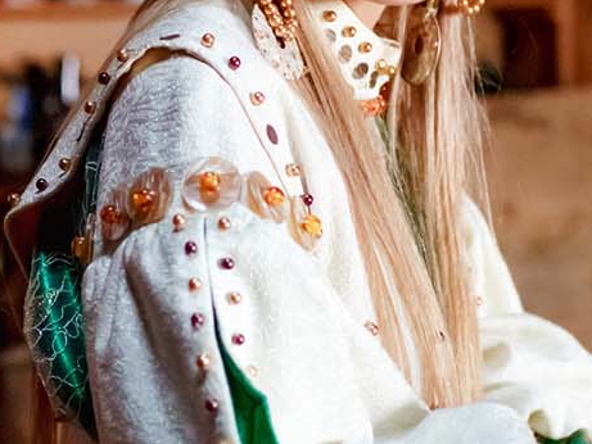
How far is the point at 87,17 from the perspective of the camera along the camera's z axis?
4.57 metres

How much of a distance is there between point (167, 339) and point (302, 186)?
0.19 metres

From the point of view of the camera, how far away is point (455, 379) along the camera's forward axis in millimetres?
1288

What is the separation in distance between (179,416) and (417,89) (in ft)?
1.67

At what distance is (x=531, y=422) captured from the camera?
54.1 inches

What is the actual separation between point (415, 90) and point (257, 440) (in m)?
0.51

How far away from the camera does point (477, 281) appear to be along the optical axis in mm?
1447

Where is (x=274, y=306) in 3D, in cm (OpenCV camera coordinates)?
(-1, 5, 101)

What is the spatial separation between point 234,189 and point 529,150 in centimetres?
321

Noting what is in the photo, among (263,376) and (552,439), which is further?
(552,439)

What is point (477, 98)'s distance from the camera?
1.51 metres

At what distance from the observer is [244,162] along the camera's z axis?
1072mm

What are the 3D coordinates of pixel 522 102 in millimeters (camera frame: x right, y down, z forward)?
(558, -299, 4253)

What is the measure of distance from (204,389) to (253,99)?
0.23m

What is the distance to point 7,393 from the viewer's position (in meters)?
4.07

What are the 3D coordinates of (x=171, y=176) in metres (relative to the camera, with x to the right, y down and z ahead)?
(-0.08, -0.03, 1.04)

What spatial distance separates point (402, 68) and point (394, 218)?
0.23 m

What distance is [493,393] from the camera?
137 centimetres

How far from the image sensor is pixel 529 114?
4236 mm

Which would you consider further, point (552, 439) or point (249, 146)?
point (552, 439)

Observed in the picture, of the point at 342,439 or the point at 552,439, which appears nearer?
the point at 342,439
